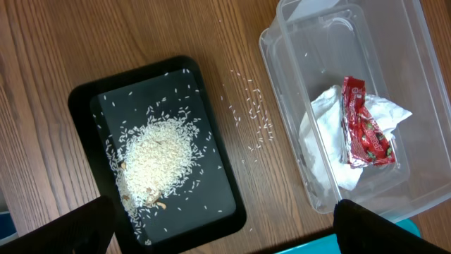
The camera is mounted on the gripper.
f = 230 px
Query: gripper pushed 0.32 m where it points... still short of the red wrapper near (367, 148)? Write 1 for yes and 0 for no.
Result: 0
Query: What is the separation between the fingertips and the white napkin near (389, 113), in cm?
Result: 35.5 cm.
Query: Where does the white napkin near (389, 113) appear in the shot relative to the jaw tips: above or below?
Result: Above.
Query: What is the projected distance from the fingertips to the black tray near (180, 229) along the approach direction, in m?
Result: 0.186 m.
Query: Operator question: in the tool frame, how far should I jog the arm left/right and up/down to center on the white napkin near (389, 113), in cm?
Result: Right 24.7 cm / down 6.0 cm.
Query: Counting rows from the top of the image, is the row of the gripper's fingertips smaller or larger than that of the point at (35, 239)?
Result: Smaller.
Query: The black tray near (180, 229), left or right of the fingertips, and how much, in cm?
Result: Left 7.3 cm.
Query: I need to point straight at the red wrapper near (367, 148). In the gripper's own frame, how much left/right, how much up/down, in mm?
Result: Right 206 mm / down 101 mm.
